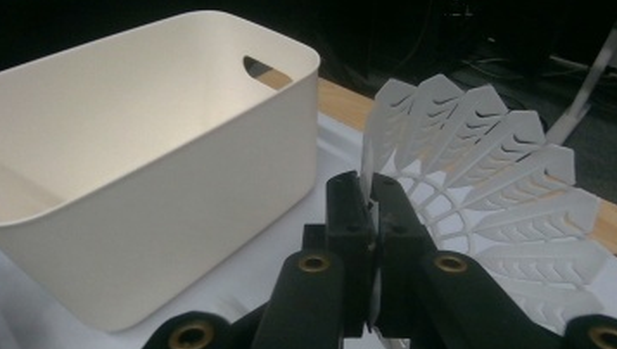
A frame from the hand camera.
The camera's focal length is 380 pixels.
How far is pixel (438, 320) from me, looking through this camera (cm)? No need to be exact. The camera is 6 cm from pixel (438, 320).
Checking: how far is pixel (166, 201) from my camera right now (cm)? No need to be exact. That's 25 cm.
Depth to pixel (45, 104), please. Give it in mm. 335 mm or so.
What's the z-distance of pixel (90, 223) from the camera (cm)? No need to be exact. The depth is 22 cm.
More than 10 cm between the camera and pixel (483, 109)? Yes
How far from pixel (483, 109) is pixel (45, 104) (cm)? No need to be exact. About 35 cm apart.
